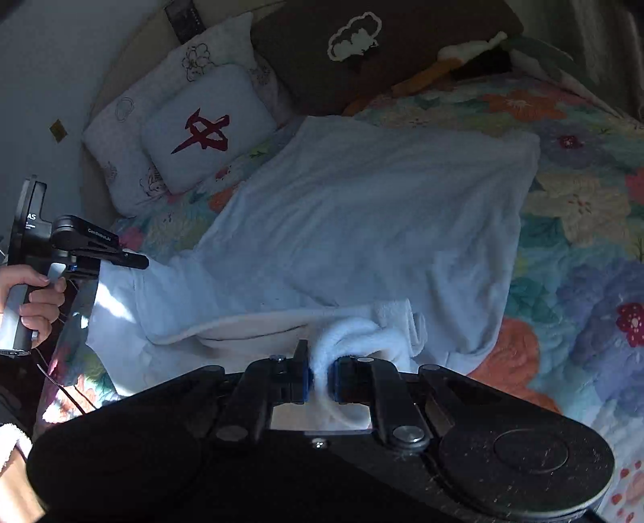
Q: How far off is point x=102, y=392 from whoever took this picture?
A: approximately 36.6 cm
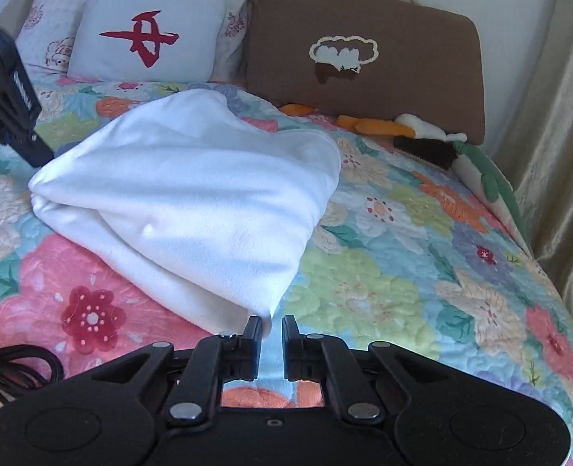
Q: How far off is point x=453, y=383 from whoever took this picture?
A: approximately 6.0 cm
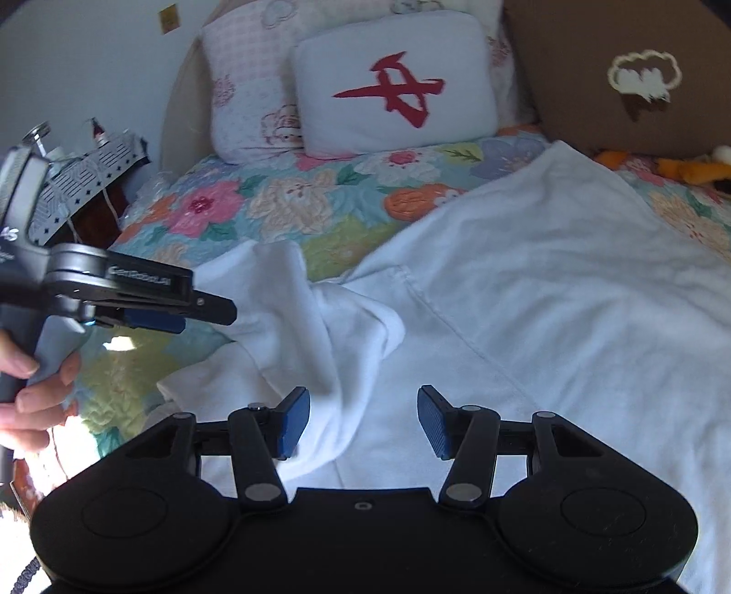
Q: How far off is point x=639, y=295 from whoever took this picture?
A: approximately 23.2 cm
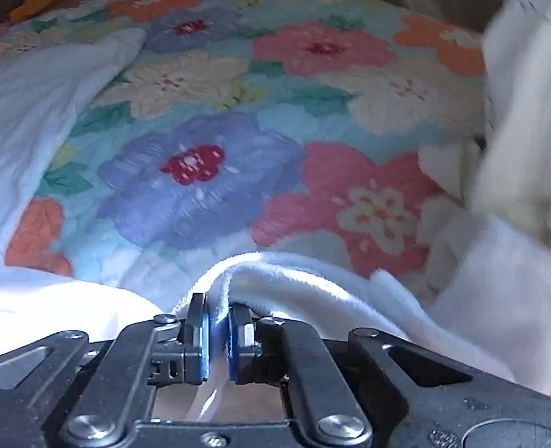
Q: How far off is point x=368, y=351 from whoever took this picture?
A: approximately 8.1 cm
